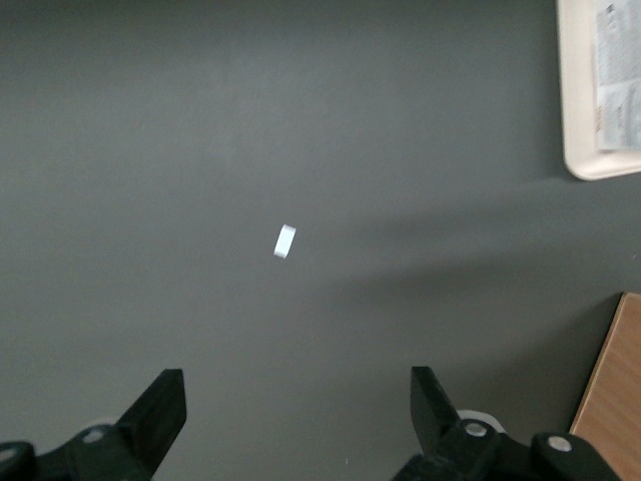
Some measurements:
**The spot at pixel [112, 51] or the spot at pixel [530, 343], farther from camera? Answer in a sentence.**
Of the spot at pixel [112, 51] and the spot at pixel [530, 343], the camera is farther from the spot at pixel [530, 343].

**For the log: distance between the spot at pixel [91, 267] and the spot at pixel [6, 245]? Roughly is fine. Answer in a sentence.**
distance from the spot at pixel [91, 267] to the spot at pixel [6, 245] is roughly 117 millimetres

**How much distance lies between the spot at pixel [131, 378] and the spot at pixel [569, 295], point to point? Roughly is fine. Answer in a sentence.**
Between the spot at pixel [131, 378] and the spot at pixel [569, 295], the distance is 625 millimetres.

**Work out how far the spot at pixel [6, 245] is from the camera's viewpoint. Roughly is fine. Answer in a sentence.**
From the viewpoint of this photo, the spot at pixel [6, 245] is 523 millimetres away.

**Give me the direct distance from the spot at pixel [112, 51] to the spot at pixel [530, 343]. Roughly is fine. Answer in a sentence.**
The spot at pixel [530, 343] lies at a distance from the spot at pixel [112, 51] of about 650 millimetres.

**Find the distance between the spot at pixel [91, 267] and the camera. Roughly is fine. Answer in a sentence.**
Judging by eye, the spot at pixel [91, 267] is 527 millimetres from the camera.

